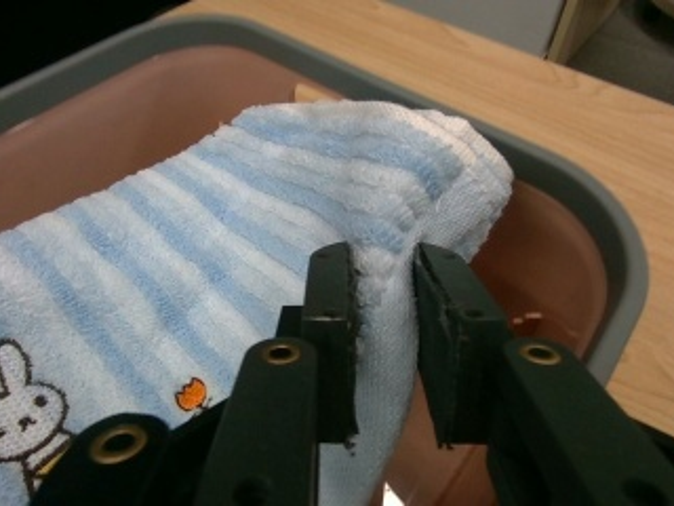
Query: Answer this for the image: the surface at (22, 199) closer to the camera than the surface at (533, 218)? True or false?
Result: false
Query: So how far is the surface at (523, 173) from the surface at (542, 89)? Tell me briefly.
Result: Around 20.7 cm, point to point.
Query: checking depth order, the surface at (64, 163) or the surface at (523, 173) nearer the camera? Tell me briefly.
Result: Closer: the surface at (523, 173)
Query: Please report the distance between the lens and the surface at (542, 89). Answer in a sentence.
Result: That's 29.4 cm.
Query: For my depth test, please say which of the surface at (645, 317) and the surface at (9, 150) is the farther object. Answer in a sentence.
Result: The surface at (645, 317) sits farther back.
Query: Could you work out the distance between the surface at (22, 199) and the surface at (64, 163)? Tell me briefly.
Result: Roughly 2.0 cm in a straight line.
